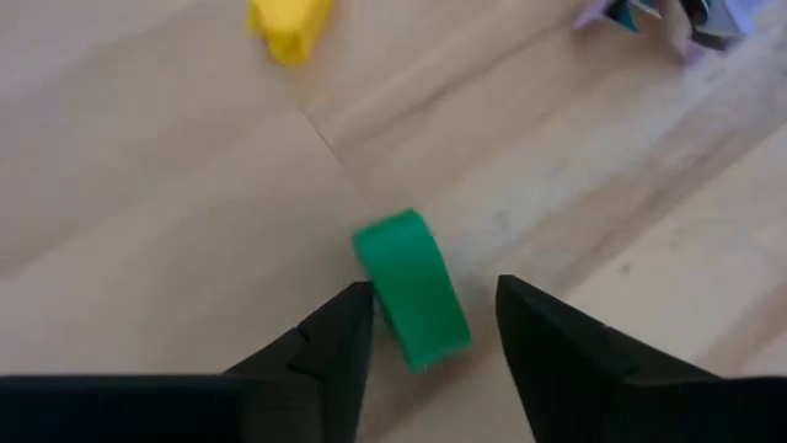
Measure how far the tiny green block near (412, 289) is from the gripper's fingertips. 1.6 centimeters.
